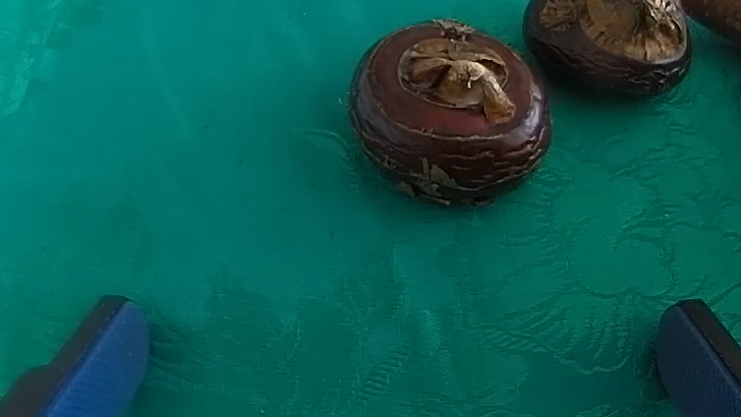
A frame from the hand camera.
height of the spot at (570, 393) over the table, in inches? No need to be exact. 0 in.
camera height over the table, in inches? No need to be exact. 4 in.
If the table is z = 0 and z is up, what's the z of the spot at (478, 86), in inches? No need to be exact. 1 in.
